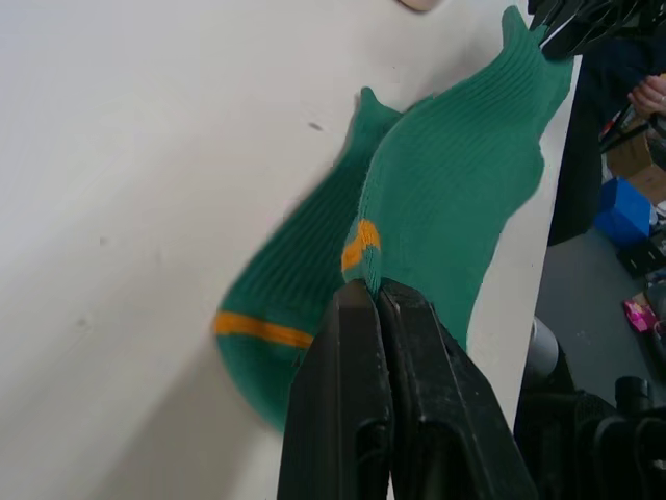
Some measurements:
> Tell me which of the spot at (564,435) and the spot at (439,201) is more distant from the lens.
spot at (564,435)
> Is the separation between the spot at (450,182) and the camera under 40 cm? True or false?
true
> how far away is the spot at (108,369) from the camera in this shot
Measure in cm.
12.4
